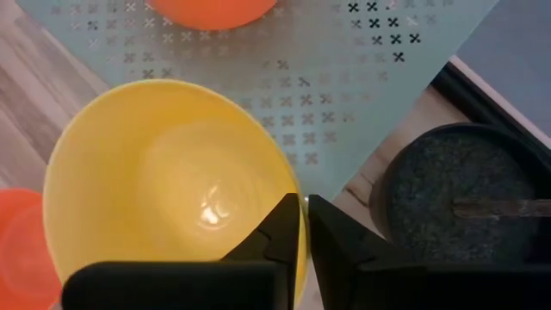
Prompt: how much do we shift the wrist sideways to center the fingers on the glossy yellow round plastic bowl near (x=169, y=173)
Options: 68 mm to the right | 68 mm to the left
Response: 68 mm to the left

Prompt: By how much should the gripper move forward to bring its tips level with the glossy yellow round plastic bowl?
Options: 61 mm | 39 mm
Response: 39 mm

